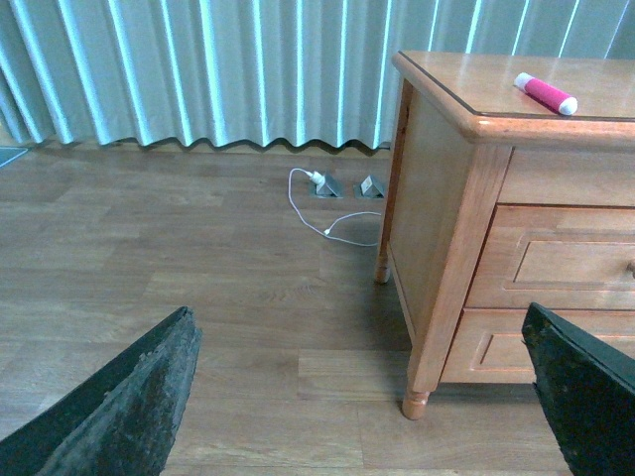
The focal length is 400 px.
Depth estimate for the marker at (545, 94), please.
0.392 m
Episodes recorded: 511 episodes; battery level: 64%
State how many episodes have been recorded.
511 episodes
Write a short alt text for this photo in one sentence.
A pink and white marker lies on a wooden cabinet with drawers, in a room with blue-green curtains.
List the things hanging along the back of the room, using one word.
Curtains
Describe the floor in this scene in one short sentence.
The floor is made of greyish-brown wood-look planks.
